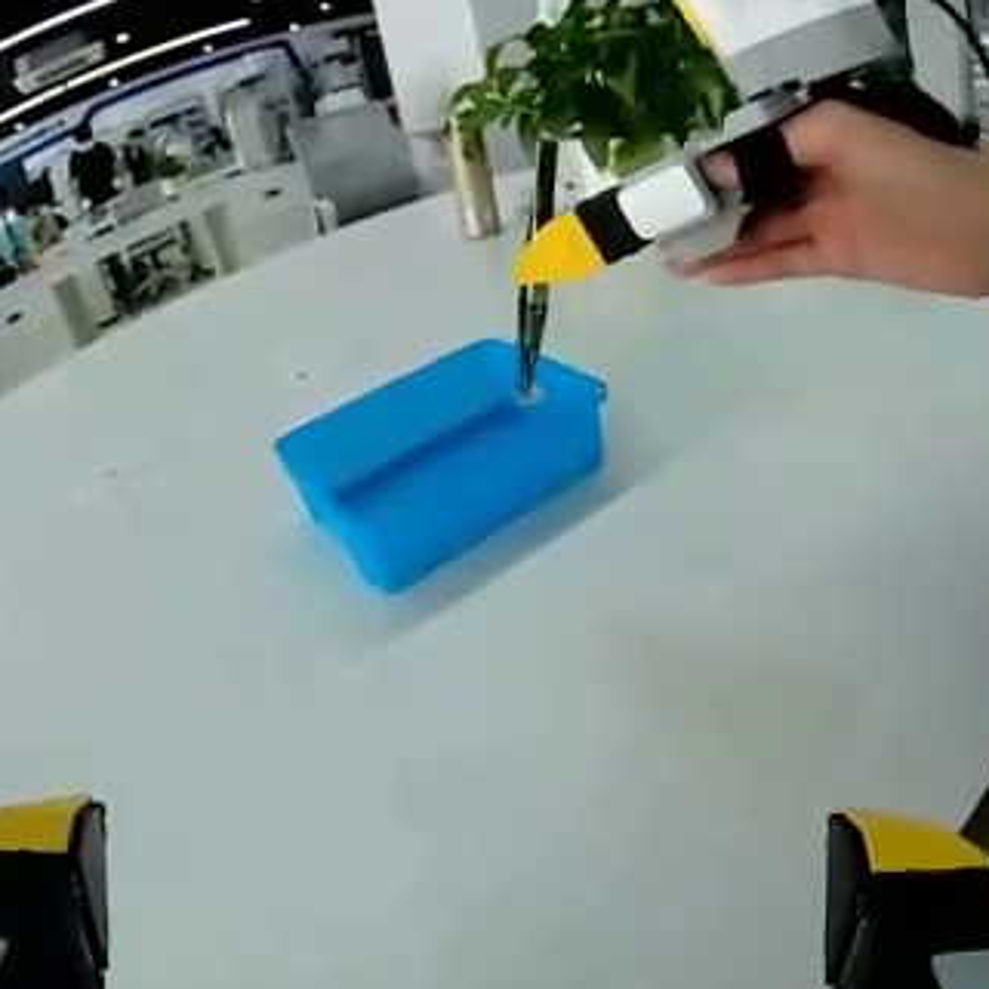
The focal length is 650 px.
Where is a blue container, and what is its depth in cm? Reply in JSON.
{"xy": [454, 435], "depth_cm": 44.2}
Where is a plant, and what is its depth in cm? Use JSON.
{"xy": [611, 75], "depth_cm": 55.0}
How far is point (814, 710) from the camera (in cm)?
23.0
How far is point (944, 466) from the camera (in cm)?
31.7
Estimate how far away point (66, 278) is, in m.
2.289
